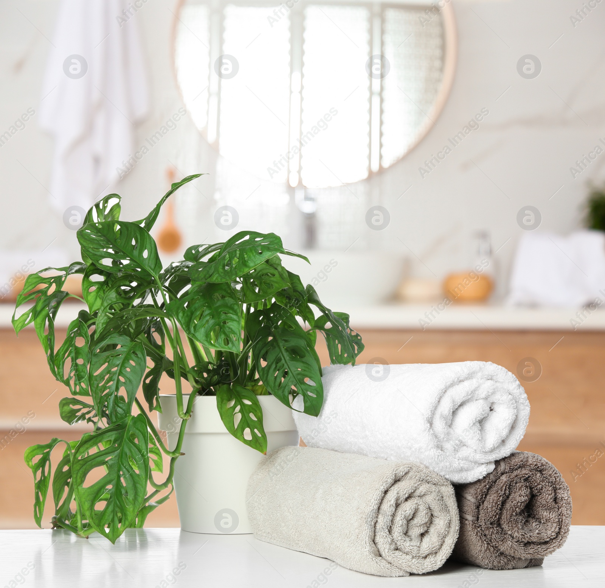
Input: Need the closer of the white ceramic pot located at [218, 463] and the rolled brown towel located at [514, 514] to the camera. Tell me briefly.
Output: The nearer one is the rolled brown towel.
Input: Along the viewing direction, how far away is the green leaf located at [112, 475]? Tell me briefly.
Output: Maybe 90.6 cm.
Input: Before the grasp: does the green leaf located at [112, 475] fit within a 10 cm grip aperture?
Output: Yes
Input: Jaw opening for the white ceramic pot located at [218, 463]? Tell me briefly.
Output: roughly 10.9 cm
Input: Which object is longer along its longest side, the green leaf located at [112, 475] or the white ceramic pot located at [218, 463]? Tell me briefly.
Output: In real life, the white ceramic pot.
